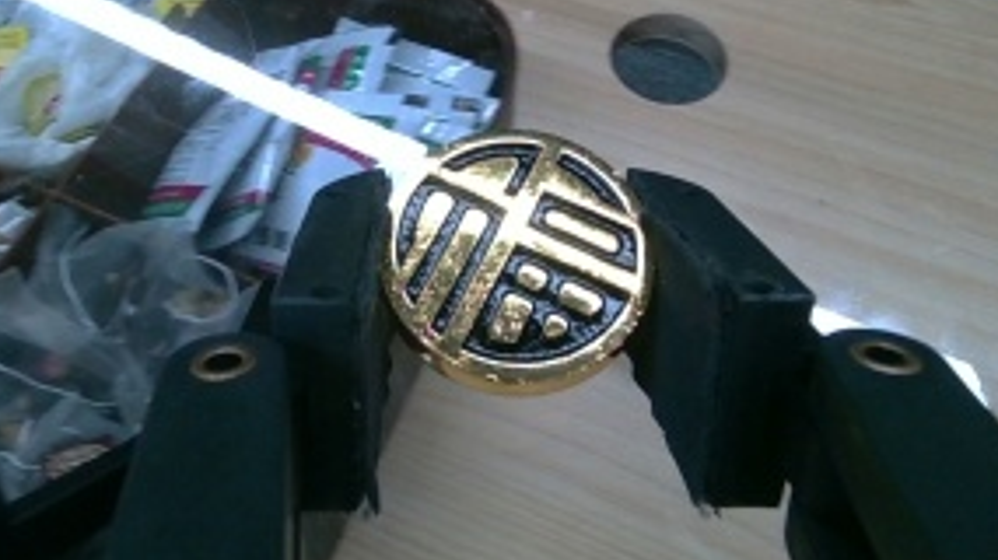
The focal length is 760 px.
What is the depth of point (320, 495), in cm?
7.5
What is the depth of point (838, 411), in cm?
6.5
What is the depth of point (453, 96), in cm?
27.7
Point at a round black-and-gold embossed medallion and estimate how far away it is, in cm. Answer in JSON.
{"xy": [516, 260], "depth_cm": 9.0}
